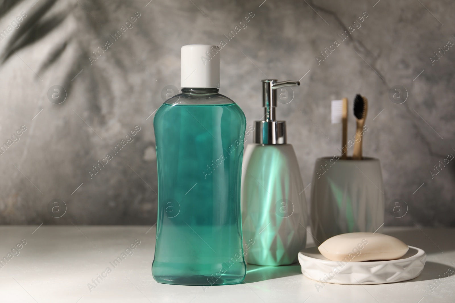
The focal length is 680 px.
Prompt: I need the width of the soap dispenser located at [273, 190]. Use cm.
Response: 6.2 centimetres

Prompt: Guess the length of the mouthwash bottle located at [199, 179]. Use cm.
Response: 22.4 centimetres

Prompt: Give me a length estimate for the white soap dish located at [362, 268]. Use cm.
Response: 11.1 centimetres

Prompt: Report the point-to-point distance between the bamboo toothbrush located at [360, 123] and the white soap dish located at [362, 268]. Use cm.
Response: 18.1 centimetres

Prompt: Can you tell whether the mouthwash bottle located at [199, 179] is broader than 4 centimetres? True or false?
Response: true

